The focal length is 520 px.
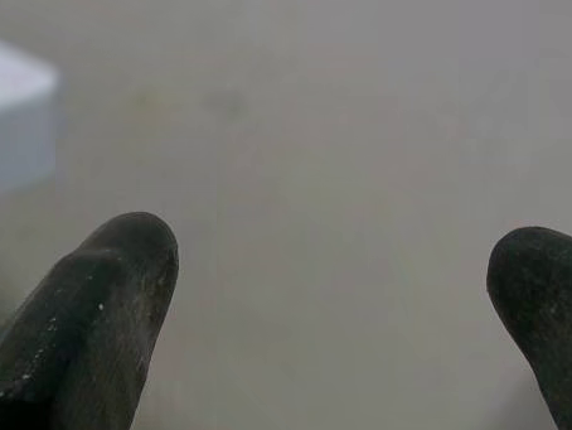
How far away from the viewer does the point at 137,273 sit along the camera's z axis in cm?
8.0

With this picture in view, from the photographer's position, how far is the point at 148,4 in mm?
315

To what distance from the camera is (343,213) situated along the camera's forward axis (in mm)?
307

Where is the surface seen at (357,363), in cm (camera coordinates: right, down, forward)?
(4.9, 10.2, 35.0)

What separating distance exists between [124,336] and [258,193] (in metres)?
0.261

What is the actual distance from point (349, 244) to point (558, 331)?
0.234 metres

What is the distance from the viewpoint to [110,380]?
72 mm

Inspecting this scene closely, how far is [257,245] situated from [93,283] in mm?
284

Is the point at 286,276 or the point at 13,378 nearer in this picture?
the point at 13,378

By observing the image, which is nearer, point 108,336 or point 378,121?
point 108,336

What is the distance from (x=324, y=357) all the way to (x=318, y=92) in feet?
0.622

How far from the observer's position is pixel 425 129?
0.846ft

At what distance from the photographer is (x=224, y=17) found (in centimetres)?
29.1

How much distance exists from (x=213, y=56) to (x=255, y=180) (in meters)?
0.082

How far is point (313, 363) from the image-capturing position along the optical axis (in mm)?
374

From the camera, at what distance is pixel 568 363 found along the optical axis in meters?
0.077

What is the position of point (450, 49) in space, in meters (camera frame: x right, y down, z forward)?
(0.078, -0.078, 0.234)

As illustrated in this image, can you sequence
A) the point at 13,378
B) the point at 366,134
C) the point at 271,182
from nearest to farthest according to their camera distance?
the point at 13,378 → the point at 366,134 → the point at 271,182

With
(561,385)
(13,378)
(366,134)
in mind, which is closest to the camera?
(13,378)

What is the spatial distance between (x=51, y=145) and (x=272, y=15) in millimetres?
134

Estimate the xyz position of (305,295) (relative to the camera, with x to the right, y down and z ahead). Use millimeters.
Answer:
(13, 55, 350)

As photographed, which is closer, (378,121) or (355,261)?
(378,121)

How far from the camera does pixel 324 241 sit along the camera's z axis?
32.3 centimetres
